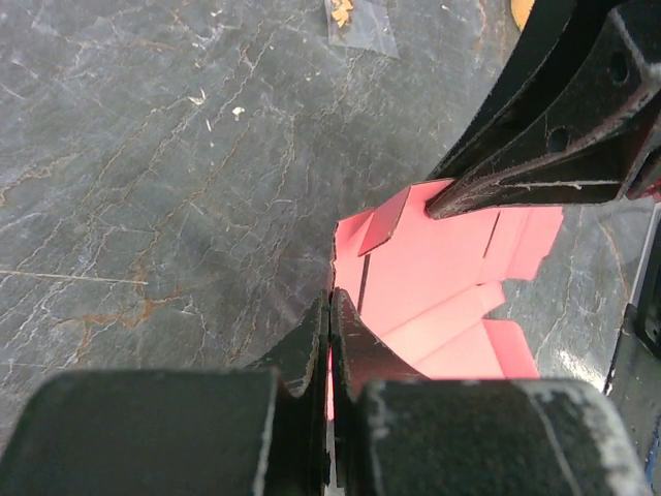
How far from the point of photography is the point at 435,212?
0.197 meters

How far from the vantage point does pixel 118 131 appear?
21.9 cm

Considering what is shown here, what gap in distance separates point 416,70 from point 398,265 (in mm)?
217

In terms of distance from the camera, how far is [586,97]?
0.115 metres

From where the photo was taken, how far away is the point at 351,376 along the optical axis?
0.076 meters

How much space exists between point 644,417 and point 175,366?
37.8 cm

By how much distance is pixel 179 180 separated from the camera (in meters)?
0.226

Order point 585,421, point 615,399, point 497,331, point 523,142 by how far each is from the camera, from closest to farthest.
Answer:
1. point 585,421
2. point 523,142
3. point 497,331
4. point 615,399

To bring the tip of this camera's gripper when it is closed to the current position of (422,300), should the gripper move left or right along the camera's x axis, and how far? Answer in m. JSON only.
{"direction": "right", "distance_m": 0.054}

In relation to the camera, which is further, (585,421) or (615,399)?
(615,399)

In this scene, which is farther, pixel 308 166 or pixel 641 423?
pixel 641 423

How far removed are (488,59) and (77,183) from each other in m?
0.381

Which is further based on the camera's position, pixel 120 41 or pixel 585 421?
pixel 120 41

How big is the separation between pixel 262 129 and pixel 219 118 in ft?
0.090

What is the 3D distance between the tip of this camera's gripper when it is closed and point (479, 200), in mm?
90

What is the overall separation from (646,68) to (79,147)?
0.774 feet

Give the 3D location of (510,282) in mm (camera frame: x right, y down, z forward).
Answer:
(138, 27, 320)

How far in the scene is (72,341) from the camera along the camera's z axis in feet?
0.597

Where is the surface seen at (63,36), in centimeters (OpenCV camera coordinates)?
(-15.1, -11.7, 22.2)

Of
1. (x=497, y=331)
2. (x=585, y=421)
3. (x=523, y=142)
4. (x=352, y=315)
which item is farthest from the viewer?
(x=497, y=331)

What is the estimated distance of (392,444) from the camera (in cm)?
3.0

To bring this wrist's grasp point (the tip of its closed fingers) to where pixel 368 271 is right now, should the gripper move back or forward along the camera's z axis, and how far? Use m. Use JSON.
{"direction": "forward", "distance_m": 0.042}

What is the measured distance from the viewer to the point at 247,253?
0.759ft

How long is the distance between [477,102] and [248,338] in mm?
299

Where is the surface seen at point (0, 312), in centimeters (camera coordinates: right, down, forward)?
(-14.6, 2.8, 17.4)

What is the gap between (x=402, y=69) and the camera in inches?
13.37

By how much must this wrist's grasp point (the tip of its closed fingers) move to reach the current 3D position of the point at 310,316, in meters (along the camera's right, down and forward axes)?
(-0.005, 0.000, -0.031)
